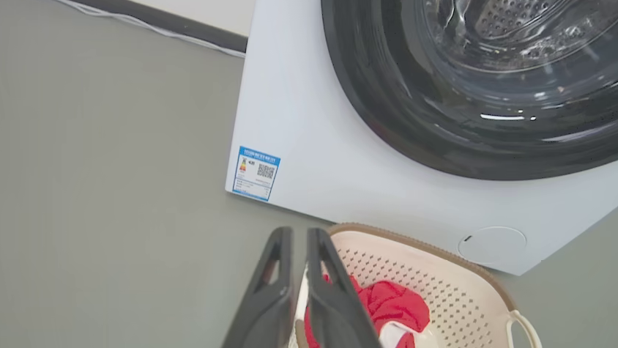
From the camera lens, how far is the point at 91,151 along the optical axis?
0.638m

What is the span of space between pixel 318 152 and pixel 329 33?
0.191m

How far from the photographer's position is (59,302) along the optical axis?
0.452 metres

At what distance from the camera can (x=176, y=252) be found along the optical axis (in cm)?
54.6

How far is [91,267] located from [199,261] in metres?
0.148

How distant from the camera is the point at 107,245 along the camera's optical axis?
0.524 m

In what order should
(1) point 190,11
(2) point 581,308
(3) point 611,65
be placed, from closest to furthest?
1. (3) point 611,65
2. (2) point 581,308
3. (1) point 190,11

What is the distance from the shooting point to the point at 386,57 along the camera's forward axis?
1.422ft

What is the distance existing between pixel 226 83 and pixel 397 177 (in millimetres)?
515

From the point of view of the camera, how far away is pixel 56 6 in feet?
3.050

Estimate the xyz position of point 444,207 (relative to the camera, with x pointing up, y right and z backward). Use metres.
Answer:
(-0.057, 0.223, -0.596)

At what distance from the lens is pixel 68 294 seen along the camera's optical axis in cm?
46.3

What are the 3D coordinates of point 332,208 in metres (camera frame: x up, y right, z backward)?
(-0.062, 0.041, -0.634)

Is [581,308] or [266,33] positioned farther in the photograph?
[581,308]

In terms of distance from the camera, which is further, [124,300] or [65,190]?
[65,190]

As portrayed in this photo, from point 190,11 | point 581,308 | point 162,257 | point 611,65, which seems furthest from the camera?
point 190,11

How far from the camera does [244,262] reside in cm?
56.3

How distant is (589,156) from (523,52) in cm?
16.6

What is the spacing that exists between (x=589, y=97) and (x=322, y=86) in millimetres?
335

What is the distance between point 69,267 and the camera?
0.489 meters

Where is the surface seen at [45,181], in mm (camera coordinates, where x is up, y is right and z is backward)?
(-12, -432, -573)

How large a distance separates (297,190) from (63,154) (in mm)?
416

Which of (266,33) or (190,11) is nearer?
(266,33)
